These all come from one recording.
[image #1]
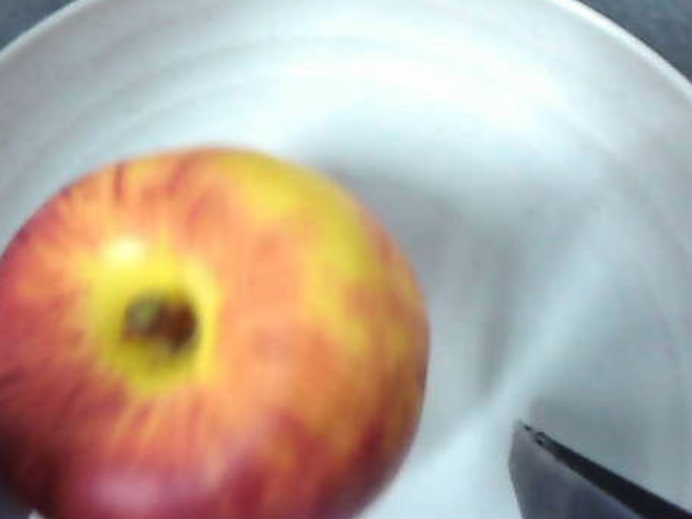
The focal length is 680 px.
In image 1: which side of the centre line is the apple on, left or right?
left
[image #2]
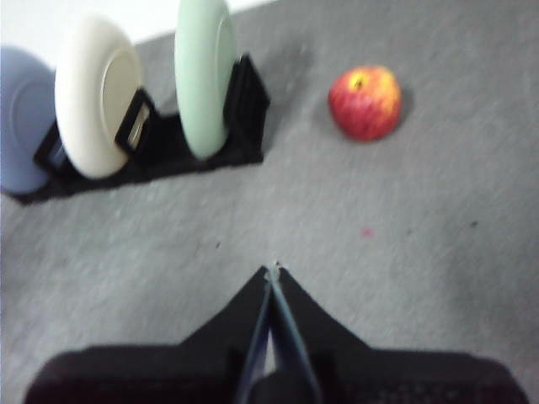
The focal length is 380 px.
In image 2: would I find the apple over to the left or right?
right
